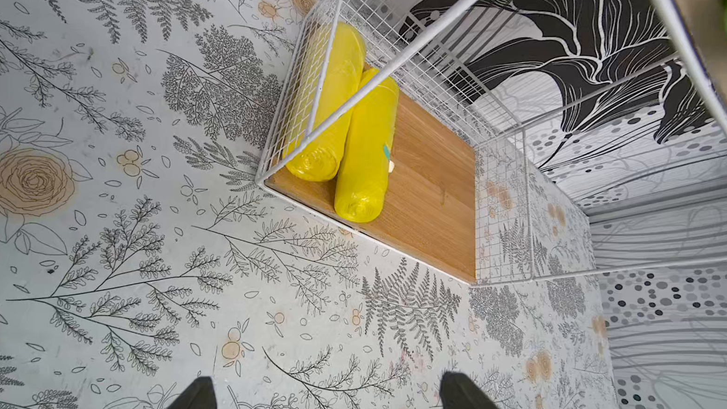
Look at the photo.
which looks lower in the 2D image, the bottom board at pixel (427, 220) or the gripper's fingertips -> In the 2D image, the gripper's fingertips appear lower than the bottom board at pixel (427, 220).
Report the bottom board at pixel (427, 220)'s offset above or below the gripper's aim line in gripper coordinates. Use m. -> Shift 0.087 meters down.
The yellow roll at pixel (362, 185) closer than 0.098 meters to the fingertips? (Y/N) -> N
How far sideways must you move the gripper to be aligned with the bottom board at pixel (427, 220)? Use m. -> Something like 0.118 meters to the right.
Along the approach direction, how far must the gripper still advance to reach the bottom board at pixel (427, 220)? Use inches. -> That'd be 10.1 inches.
